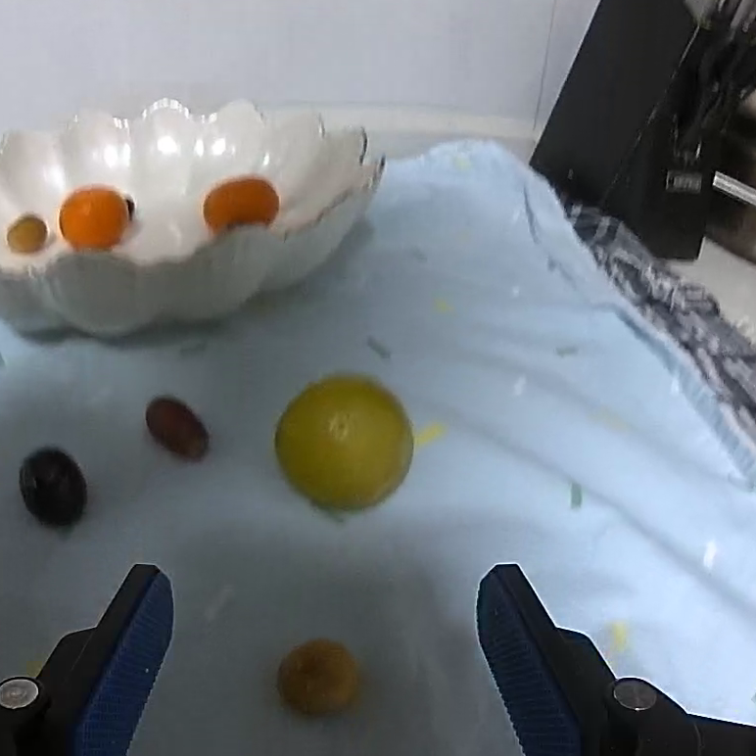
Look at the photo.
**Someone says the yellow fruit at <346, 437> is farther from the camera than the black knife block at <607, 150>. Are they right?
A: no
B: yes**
A

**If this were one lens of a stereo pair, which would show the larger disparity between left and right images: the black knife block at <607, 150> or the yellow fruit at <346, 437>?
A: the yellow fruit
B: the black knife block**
A

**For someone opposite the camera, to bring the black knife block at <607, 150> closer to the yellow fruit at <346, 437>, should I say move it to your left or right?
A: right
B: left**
A

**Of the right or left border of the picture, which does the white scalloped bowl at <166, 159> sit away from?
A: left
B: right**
B

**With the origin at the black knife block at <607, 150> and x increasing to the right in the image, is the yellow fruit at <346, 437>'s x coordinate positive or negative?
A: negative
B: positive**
A

